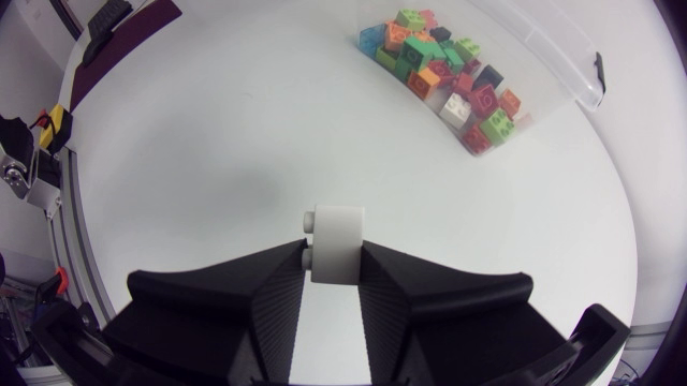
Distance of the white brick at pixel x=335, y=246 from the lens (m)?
About 0.090 m
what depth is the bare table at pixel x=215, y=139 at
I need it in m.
About 0.255 m
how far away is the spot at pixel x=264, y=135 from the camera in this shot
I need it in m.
About 0.258 m
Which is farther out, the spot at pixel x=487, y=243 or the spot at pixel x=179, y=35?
The spot at pixel x=179, y=35
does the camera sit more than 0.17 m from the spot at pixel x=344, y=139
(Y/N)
Y
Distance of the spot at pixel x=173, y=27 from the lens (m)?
About 0.344 m
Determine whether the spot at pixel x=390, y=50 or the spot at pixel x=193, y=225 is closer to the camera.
The spot at pixel x=193, y=225
